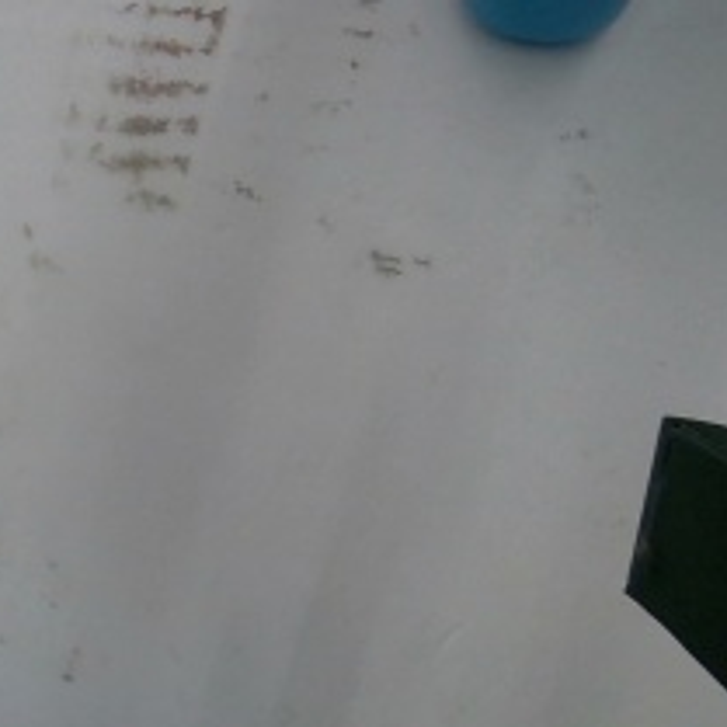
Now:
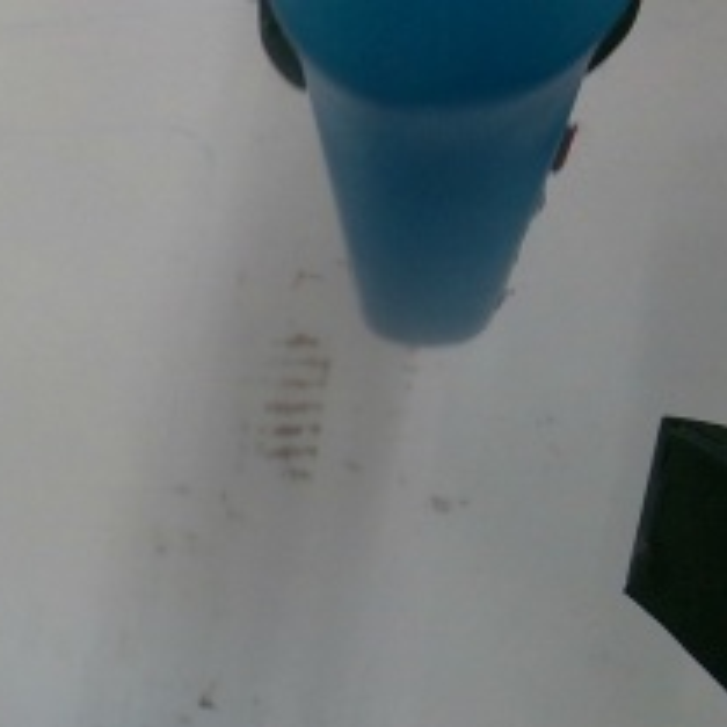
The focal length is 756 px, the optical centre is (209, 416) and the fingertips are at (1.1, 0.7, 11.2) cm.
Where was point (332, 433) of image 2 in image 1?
[217, 135]
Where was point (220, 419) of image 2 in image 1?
[34, 101]
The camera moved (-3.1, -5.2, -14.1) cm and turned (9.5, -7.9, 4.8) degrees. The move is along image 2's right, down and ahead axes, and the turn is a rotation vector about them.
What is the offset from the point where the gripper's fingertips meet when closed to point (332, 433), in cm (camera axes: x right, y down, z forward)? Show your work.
In image 1: (217, 135)
Lens distortion: small
Corrected for the turn = (217, 135) rotated by (-9.5, 7.9, -4.8) degrees = (302, 265)
Disparity in y = 265 - 433 = -168 px
Pixels from centre = 265 - 416 = -151 px
Depth = (focal length * move down - pixels from centre * move ahead) / disparity = (756 * (-5.2) - (-151) * (-14.1)) / (-168) = (-3931.2 - 2129.1) / (-168) = -6060.3 / (-168) = 36.1 cm
Right of the camera = (x - centre x) * depth / focal length = (332 - 209) * 36.1 / 756 = 5.9 cm
Down from the camera = (y - centre y) * depth / focal length = (433 - 416) * 36.1 / 756 = 0.8 cm
From the fingertips = (right, down, depth) - fingertips = (5.9, 0.8, 36.1) - (1.1, 0.7, 11.2) = (4.8, 0.1, 24.9) cm
Is that point where the fingertips would close? no
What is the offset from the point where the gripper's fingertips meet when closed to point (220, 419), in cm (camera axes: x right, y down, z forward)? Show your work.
In image 1: (34, 101)
Lens distortion: small
Corrected for the turn = (34, 101) rotated by (-9.5, 7.9, -4.8) degrees = (128, 255)
Disparity in y = 255 - 419 = -164 px
Pixels from centre = 255 - 416 = -161 px
Depth = (focal length * move down - pixels from centre * move ahead) / disparity = (756 * (-5.2) - (-161) * (-14.1)) / (-164) = (-3931.2 - 2270.1) / (-164) = -6201.3 / (-164) = 37.8 cm
Right of the camera = (x - centre x) * depth / focal length = (220 - 209) * 37.8 / 756 = 0.5 cm
Down from the camera = (y - centre y) * depth / focal length = (419 - 416) * 37.8 / 756 = 0.1 cm
From the fingertips = (right, down, depth) - fingertips = (0.5, 0.1, 37.8) - (1.1, 0.7, 11.2) = (-0.6, -0.6, 26.6) cm
Is that point where the fingertips would close? no
